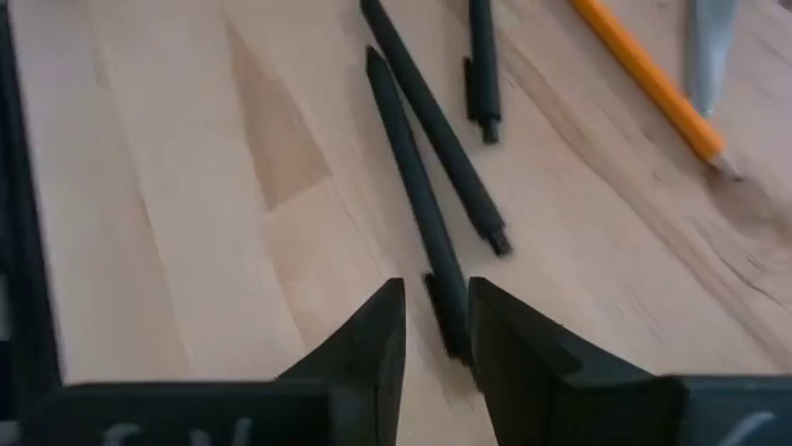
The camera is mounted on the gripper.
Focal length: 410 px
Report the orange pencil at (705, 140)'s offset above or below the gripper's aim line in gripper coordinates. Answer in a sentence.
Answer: The up/down move of the end effector in its own frame that lines it up with the orange pencil at (705, 140) is 0.034 m up.
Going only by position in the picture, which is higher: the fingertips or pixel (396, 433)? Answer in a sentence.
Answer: The fingertips are higher in the picture.
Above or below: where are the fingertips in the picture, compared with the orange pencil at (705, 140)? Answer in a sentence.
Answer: The fingertips appear below the orange pencil at (705, 140) in the picture.
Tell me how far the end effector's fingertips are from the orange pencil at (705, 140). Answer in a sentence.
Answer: Right now, the orange pencil at (705, 140) is 0.108 m from the gripper tips.
